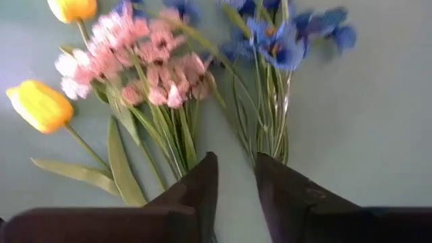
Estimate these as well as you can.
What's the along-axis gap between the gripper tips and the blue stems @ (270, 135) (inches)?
2.5 in.
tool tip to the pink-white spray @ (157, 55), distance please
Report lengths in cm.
9.9 cm.
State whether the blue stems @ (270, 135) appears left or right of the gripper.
Right.
